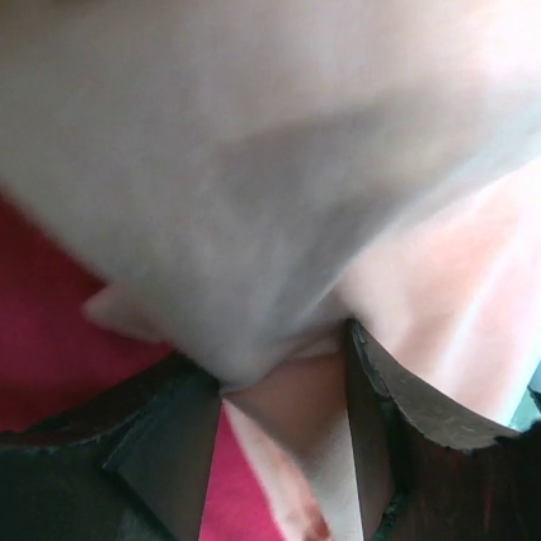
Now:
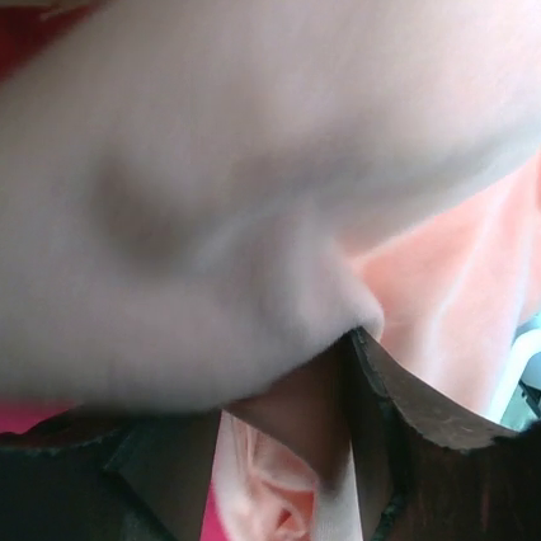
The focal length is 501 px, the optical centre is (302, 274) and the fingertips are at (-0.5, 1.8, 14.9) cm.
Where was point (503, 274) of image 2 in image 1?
[537, 267]
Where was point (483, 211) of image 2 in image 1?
[527, 200]
